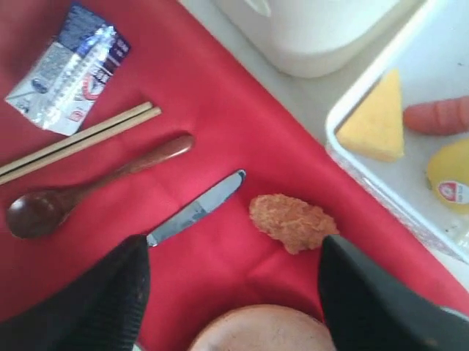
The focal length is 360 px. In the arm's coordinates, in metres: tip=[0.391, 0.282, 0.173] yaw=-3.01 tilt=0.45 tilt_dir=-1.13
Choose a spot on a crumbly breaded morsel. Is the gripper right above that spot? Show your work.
Crumbly breaded morsel: pixel (294, 222)
Spot straight below the gripper: (261, 218)
Gap right in the image ~ 0.025 m
Gap up in the image ~ -0.002 m
Image right, in the arm's axes = (cos(yaw), sin(yaw)) = (cos(-3.01), sin(-3.01)) = (-0.991, -0.131)
Image up, in the arm's axes = (-sin(yaw), cos(yaw)) = (0.131, -0.991)
Move = gap right * image right + gap up * image up = 0.025 * (-0.991, -0.131) + (-0.002) * (0.131, -0.991) = (-0.025, -0.001) m
Goal = tip + move = (0.391, 0.282) + (-0.025, -0.001) = (0.366, 0.281) m
Distance to move = sqrt((-0.025)**2 + (-0.001)**2) = 0.025 m
Lined up (within 0.02 m)? 0.025 >= 0.02, so no
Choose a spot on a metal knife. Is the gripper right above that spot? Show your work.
Metal knife: pixel (209, 201)
Spot straight below the gripper: (261, 218)
Gap right in the image ~ -0.046 m
Gap up in the image ~ 0.012 m
Image right, in the arm's axes = (cos(yaw), sin(yaw)) = (cos(-3.01), sin(-3.01)) = (-0.991, -0.131)
Image up, in the arm's axes = (-sin(yaw), cos(yaw)) = (0.131, -0.991)
Move = gap right * image right + gap up * image up = -0.046 * (-0.991, -0.131) + 0.012 * (0.131, -0.991) = (0.047, -0.006) m
Goal = tip + move = (0.391, 0.282) + (0.047, -0.006) = (0.438, 0.276) m
Distance to move = sqrt(0.047**2 + (-0.006)**2) = 0.047 m
Lined up (within 0.02 m)? 0.047 >= 0.02, so no
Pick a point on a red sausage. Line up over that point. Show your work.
Red sausage: pixel (445, 117)
Spot straight below the gripper: (261, 218)
Gap right in the image ~ 0.138 m
Gap up in the image ~ 0.081 m
Image right, in the arm's axes = (cos(yaw), sin(yaw)) = (cos(-3.01), sin(-3.01)) = (-0.991, -0.131)
Image up, in the arm's axes = (-sin(yaw), cos(yaw)) = (0.131, -0.991)
Move = gap right * image right + gap up * image up = 0.138 * (-0.991, -0.131) + 0.081 * (0.131, -0.991) = (-0.126, -0.098) m
Goal = tip + move = (0.391, 0.282) + (-0.126, -0.098) = (0.265, 0.184) m
Distance to move = sqrt((-0.126)**2 + (-0.098)**2) = 0.160 m
Lined up before the move (within 0.02 m)? 0.160 >= 0.02, so no
